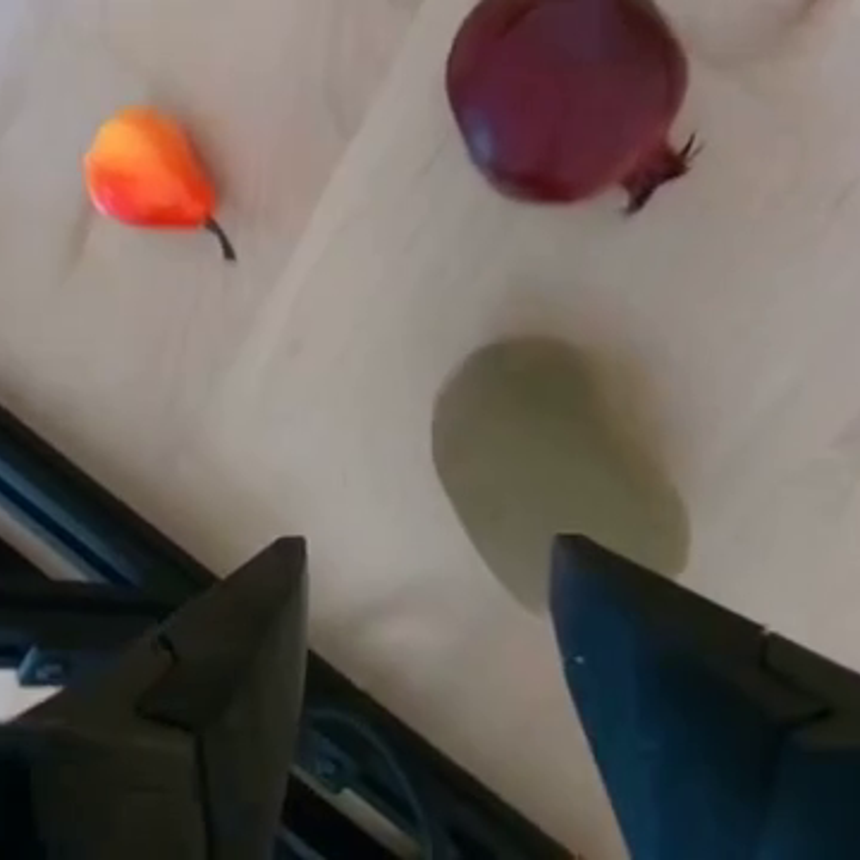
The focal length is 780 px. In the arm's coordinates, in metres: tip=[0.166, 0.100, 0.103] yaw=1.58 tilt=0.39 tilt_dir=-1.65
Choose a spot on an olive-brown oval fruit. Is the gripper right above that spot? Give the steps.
Olive-brown oval fruit: at (562, 467)
Going straight down, the gripper lands at: (549, 382)
Error right in the image ≈ 0.005 m
Error up in the image ≈ -0.024 m
Image right, in the arm's axes = (cos(yaw), sin(yaw)) = (cos(1.58), sin(1.58)) = (-0.009, 1.000)
Image up, in the arm's axes = (-sin(yaw), cos(yaw)) = (-1.000, -0.009)
Move = error right * image right + error up * image up = 0.005 * (-0.009, 1.000) + (-0.024) * (-1.000, -0.009) = (0.024, 0.005) m
New position = tip + move = (0.166, 0.100) + (0.024, 0.005) = (0.190, 0.105) m
Length of the move = sqrt(0.024^2 + 0.005^2) = 0.025 m
Lined up (within 0.02 m)? 0.025 >= 0.02, so no
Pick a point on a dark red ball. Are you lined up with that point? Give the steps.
Dark red ball: at (564, 96)
Going straight down, the gripper lands at: (549, 382)
Error right in the image ≈ 0.004 m
Error up in the image ≈ 0.067 m
Image right, in the arm's axes = (cos(yaw), sin(yaw)) = (cos(1.58), sin(1.58)) = (-0.009, 1.000)
Image up, in the arm's axes = (-sin(yaw), cos(yaw)) = (-1.000, -0.009)
Move = error right * image right + error up * image up = 0.004 * (-0.009, 1.000) + 0.067 * (-1.000, -0.009) = (-0.067, 0.003) m
New position = tip + move = (0.166, 0.100) + (-0.067, 0.003) = (0.099, 0.103) m
Length of the move = sqrt((-0.067)^2 + 0.003^2) = 0.067 m
Lined up (within 0.02 m)? 0.067 >= 0.02, so no
